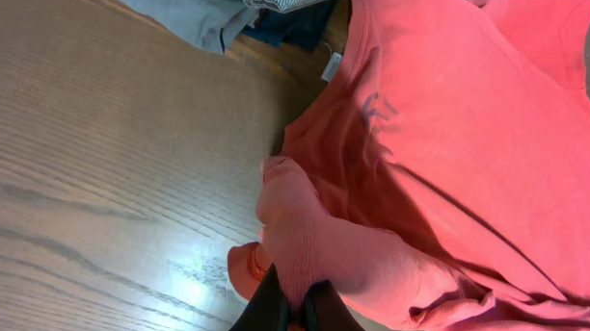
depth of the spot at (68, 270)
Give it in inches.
11.9 in

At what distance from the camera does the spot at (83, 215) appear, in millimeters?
304 mm

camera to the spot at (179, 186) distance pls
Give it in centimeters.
31.5 cm

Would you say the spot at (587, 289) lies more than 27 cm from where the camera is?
yes

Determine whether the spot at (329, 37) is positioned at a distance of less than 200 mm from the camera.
no

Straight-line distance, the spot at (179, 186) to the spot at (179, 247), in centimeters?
6.2 cm

